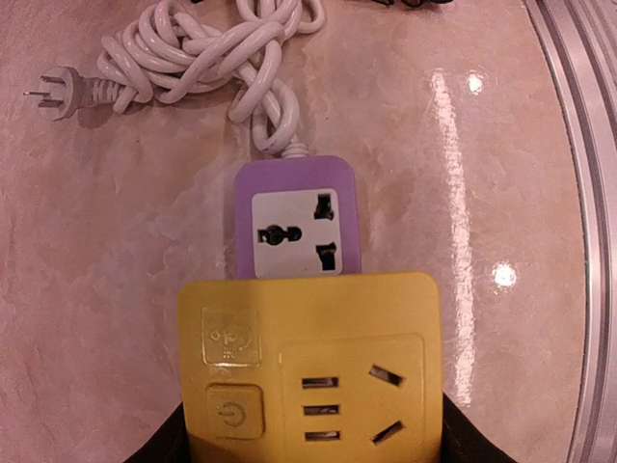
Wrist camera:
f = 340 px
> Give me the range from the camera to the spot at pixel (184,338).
66 mm.
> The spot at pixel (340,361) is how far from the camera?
63 mm.
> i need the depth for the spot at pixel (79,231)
177 mm.
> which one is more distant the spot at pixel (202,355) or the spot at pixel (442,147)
The spot at pixel (442,147).
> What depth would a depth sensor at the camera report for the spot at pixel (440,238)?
156 mm.
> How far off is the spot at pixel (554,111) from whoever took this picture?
155 mm.
